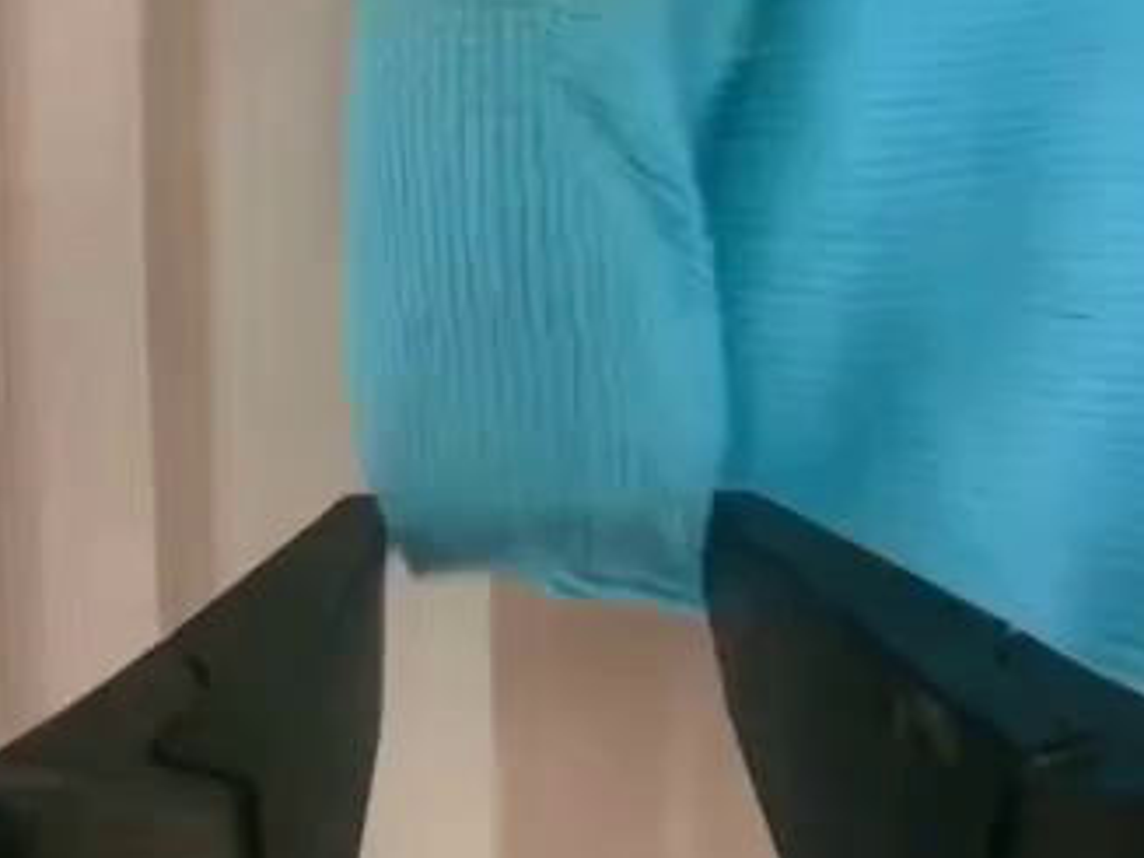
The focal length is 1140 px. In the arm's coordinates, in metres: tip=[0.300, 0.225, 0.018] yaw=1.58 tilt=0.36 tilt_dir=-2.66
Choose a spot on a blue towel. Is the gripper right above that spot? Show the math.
Blue towel: at (865, 22)
Where the gripper would land: (547, 531)
Error right in the picture: about 0.029 m
Error up in the picture: about 0.049 m
Picture right, in the arm's axes = (cos(yaw), sin(yaw)) = (cos(1.58), sin(1.58)) = (-0.009, 1.000)
Picture up, in the arm's axes = (-sin(yaw), cos(yaw)) = (-1.000, -0.009)
Move = error right * picture right + error up * picture up = 0.029 * (-0.009, 1.000) + 0.049 * (-1.000, -0.009) = (-0.049, 0.029) m
Target = tip + move = (0.300, 0.225) + (-0.049, 0.029) = (0.251, 0.254) m
Distance to move = sqrt((-0.049)^2 + 0.029^2) = 0.057 m
Lined up (within 0.02 m)? 0.057 >= 0.02, so no
